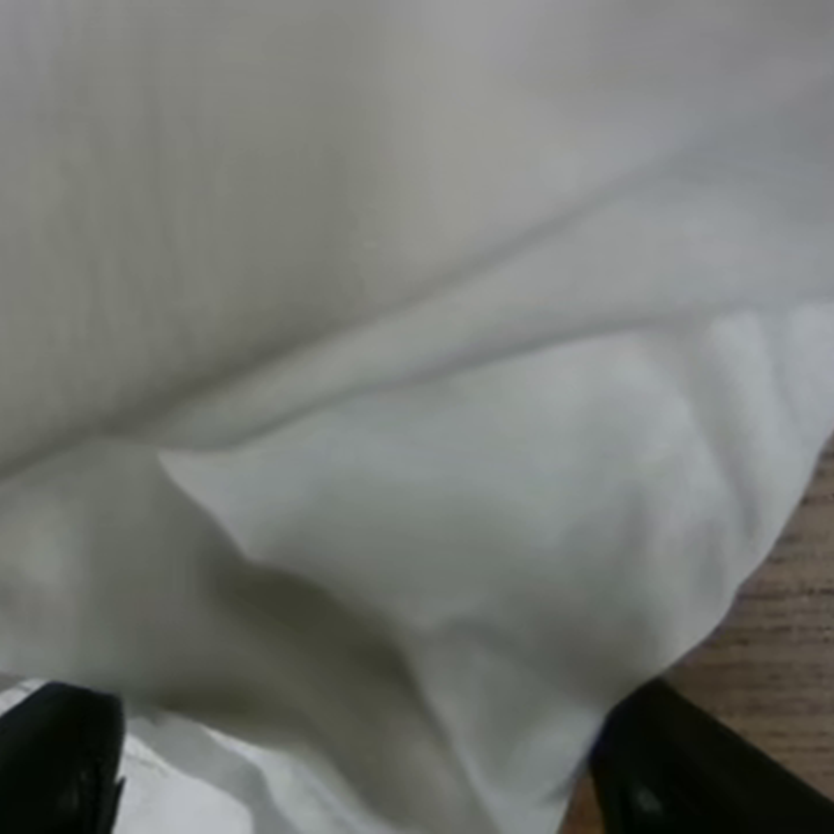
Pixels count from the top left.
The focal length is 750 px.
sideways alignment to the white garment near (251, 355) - left 1.3 cm
